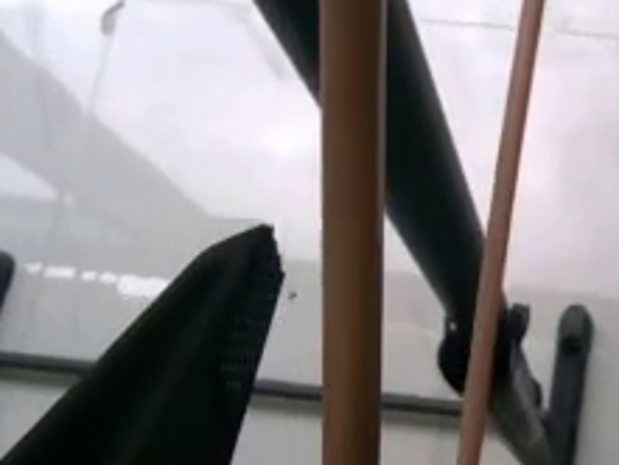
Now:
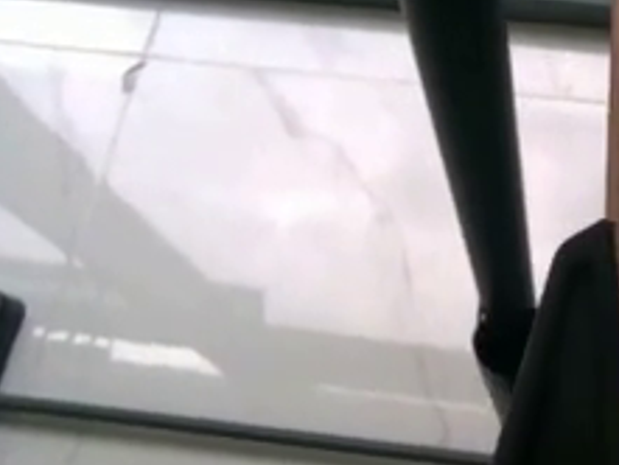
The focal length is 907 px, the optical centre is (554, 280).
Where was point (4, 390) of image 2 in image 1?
out of view
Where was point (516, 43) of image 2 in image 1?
out of view
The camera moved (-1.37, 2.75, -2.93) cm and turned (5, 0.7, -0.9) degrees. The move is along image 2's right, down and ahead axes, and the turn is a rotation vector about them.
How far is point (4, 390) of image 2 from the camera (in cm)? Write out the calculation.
Match in image 1: out of view, so can't triangulate
Estimated depth ~ 111.1 cm
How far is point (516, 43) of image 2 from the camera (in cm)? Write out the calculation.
Match in image 1: out of view, so can't triangulate
Estimated depth ~ 126.6 cm
